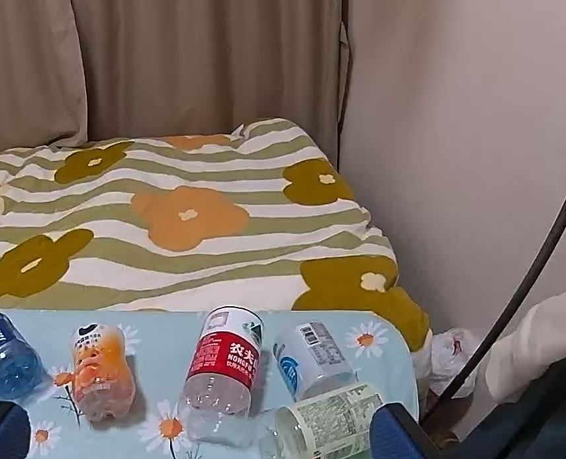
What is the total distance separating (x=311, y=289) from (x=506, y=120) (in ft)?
1.701

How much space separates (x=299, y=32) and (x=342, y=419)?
146.2 cm

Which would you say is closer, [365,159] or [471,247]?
[471,247]

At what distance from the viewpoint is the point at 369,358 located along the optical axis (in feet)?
1.443

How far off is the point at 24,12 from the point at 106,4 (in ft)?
1.001

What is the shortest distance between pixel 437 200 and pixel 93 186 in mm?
933

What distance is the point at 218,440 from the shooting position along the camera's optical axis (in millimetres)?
334

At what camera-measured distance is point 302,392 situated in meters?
0.348

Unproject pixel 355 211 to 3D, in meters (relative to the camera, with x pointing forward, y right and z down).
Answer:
(1.026, 0.186, -0.047)

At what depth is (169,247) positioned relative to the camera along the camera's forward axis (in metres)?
0.892

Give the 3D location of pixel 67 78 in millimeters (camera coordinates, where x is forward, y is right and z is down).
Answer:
(1224, -718, -566)

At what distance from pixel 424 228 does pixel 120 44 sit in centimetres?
123.1

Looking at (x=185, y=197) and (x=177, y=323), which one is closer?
(x=177, y=323)

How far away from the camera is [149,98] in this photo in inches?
58.32

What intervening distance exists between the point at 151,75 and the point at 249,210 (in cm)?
79.1

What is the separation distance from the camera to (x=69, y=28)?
113.9 cm

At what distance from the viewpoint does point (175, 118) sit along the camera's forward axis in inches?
60.76

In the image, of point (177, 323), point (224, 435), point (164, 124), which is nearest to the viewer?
point (224, 435)

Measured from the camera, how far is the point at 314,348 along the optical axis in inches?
14.55

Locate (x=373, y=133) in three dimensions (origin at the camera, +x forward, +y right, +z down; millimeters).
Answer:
(1317, 309, -323)

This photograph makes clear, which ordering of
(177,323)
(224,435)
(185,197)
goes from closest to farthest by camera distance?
(224,435)
(177,323)
(185,197)

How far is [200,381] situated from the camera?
329mm

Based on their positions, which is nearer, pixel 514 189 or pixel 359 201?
pixel 514 189
